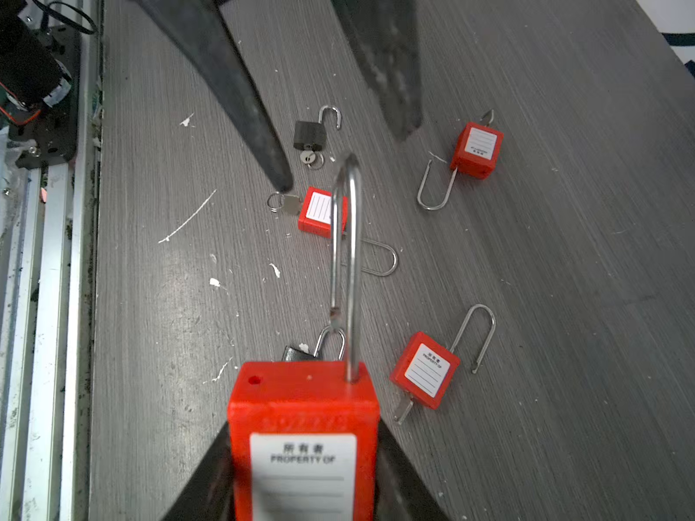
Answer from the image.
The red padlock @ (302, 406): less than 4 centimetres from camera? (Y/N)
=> N
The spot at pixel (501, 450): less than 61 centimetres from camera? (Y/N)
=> Y
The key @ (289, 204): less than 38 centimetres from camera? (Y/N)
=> Y
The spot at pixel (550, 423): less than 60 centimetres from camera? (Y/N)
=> Y
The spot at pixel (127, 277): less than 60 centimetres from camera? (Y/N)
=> Y
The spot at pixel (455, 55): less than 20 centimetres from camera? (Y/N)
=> N
